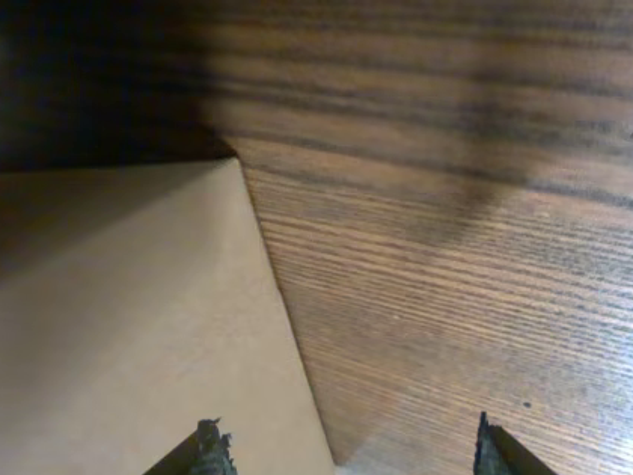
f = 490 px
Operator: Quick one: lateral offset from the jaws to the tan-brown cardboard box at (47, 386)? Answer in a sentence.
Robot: The left-right offset of the tan-brown cardboard box at (47, 386) with respect to the end effector is 60mm left.
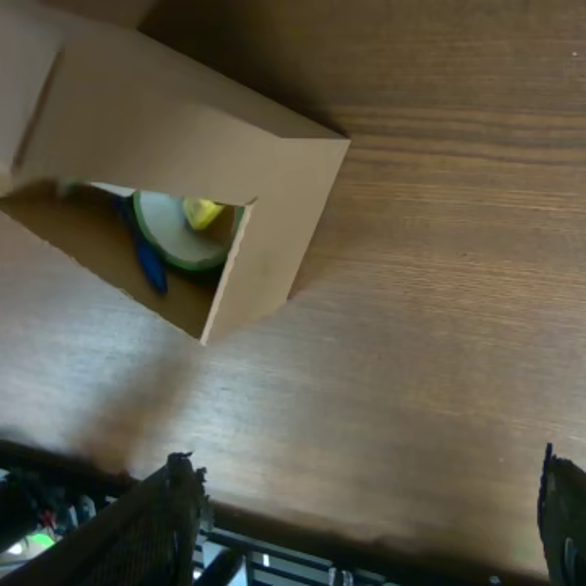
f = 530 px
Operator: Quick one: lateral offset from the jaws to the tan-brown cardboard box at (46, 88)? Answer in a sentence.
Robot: The left-right offset of the tan-brown cardboard box at (46, 88) with respect to the end effector is 95mm left.
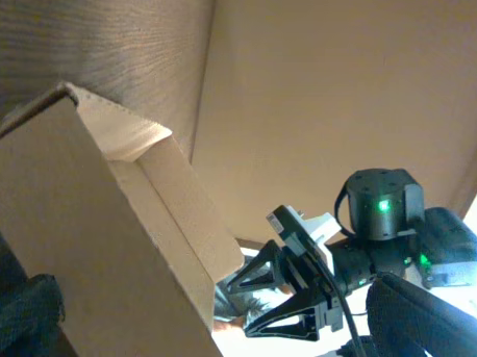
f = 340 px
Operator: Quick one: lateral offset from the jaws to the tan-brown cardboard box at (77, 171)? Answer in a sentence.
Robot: The left-right offset of the tan-brown cardboard box at (77, 171) with respect to the end effector is 42mm left.
